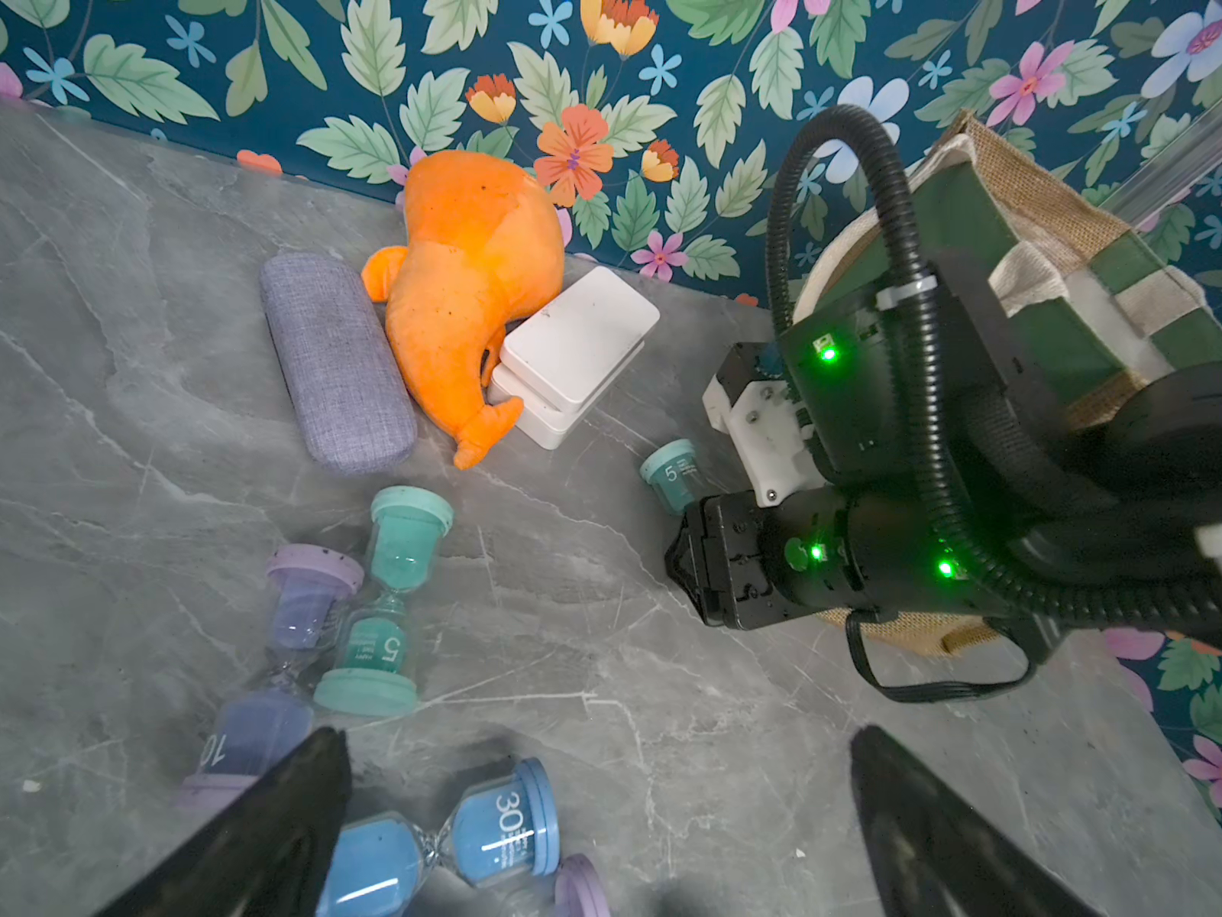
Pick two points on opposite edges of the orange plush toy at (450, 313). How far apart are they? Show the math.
Physical size: about 17.4 cm
Edges: (420, 406), (501, 159)
Size in pixels = sqrt((501 - 420)^2 + (406 - 159)^2) = 260 px
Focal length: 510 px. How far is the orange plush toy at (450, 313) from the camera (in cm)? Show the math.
Distance = focal length * physical size / size in pixels = 510 * 17.4 / 260 = 34.1 cm
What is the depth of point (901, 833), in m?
0.08
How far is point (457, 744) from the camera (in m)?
0.26
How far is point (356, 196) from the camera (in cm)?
43.3
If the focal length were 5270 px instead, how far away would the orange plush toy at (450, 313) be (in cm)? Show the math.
Distance = focal length * physical size / size in pixels = 5270 * 17.4 / 260 = 352.7 cm
